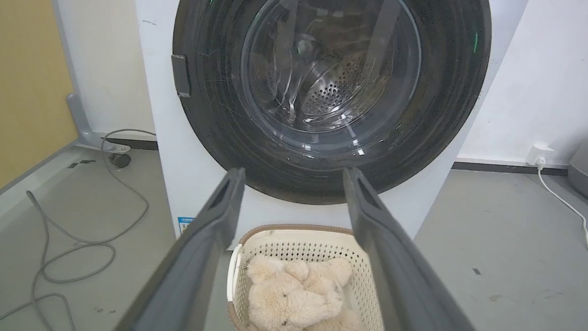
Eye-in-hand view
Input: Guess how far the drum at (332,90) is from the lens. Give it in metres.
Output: 0.478 m.
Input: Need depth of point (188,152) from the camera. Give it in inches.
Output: 18.9 in.
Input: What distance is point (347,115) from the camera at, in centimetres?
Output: 50.3 cm.
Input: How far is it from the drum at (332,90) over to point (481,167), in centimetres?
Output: 110.2 cm.
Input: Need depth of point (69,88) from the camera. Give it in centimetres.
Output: 86.7 cm.
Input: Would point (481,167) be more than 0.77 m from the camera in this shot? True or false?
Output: True.
